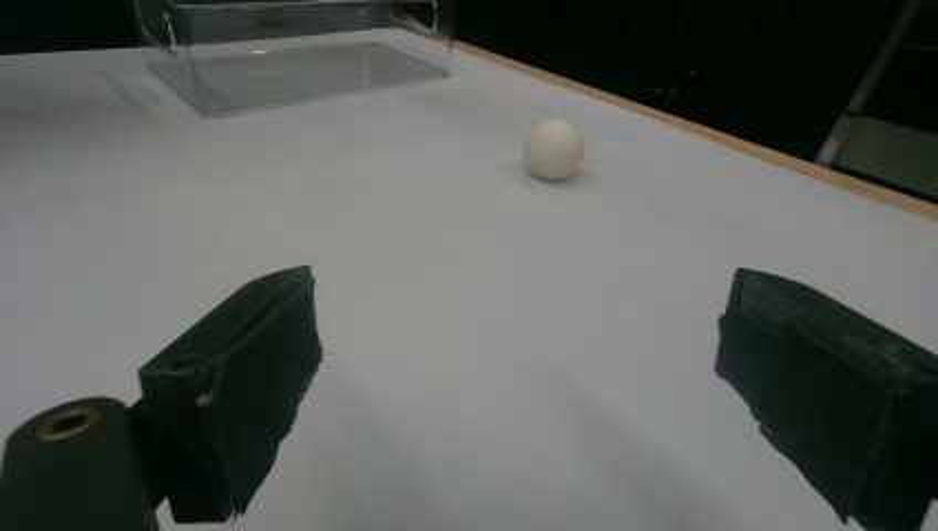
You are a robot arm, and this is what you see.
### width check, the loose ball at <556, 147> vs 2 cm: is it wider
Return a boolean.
True

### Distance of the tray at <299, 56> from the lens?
38.7 cm.

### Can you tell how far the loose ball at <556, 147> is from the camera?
30.5 cm.

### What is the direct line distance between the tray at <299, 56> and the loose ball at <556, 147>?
22.9 cm.

